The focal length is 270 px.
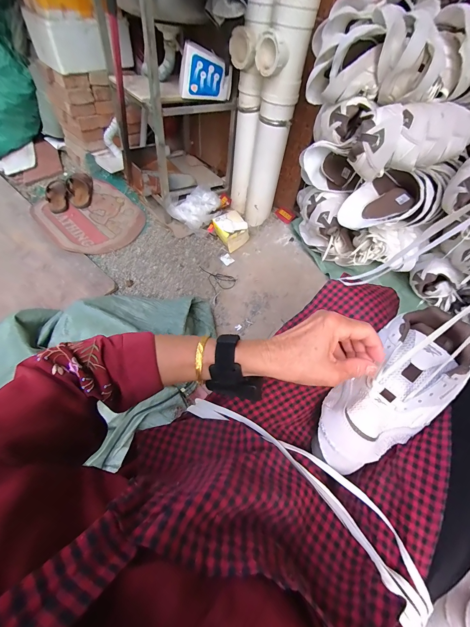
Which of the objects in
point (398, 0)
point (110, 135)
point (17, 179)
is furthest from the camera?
point (17, 179)

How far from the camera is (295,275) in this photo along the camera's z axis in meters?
1.010

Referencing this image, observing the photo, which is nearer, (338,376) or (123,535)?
(123,535)

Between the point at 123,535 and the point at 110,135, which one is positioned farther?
the point at 110,135

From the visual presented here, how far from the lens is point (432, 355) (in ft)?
1.080

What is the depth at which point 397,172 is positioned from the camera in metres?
0.749

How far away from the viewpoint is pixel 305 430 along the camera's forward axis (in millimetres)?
392

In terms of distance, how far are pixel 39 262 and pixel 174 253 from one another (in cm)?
50.0

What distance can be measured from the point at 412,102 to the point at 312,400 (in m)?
0.742

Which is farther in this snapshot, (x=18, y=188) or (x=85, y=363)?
(x=18, y=188)

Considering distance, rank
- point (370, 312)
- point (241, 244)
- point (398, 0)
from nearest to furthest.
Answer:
point (370, 312) → point (398, 0) → point (241, 244)

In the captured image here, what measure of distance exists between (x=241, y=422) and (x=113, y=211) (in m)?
1.227

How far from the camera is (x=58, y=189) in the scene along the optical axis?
1274 millimetres

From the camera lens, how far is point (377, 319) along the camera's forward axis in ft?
1.264

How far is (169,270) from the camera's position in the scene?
1071 millimetres

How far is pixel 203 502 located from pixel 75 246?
1145mm

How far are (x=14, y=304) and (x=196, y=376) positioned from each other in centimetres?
95.3

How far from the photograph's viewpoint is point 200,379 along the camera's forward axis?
302mm

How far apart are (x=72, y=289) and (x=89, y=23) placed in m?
1.032

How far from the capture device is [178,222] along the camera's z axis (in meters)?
1.189

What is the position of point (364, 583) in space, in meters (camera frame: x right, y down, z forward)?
(0.113, 0.236, 0.237)

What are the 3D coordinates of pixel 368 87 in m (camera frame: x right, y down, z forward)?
(0.316, -0.535, 0.644)

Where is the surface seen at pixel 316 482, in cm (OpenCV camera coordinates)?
(9.6, 19.9, 32.0)
